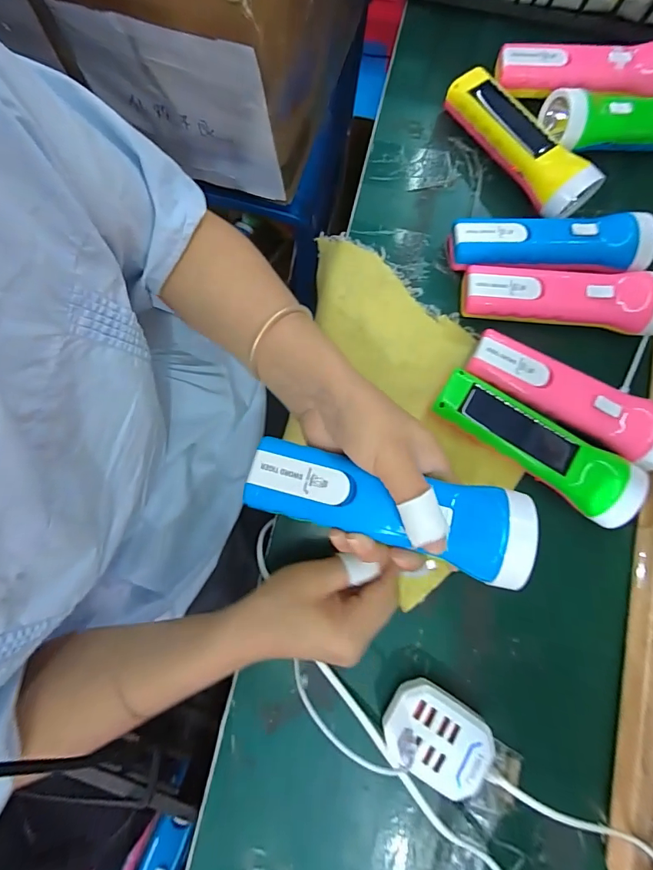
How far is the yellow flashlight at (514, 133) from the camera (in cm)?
39.8
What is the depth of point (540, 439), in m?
0.322
